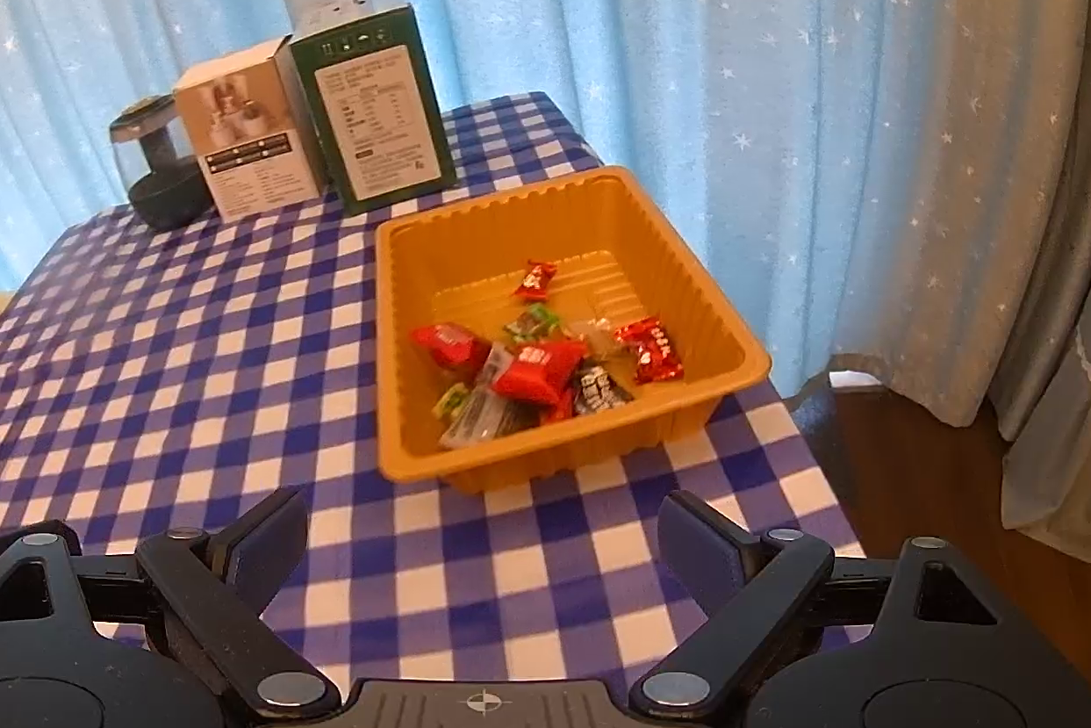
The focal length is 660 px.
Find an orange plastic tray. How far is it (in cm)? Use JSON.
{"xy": [448, 263], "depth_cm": 54.6}
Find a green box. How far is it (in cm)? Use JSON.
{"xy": [355, 54], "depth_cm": 58.8}
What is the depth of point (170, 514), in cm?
42.4
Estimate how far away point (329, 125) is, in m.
0.629
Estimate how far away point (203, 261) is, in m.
0.699
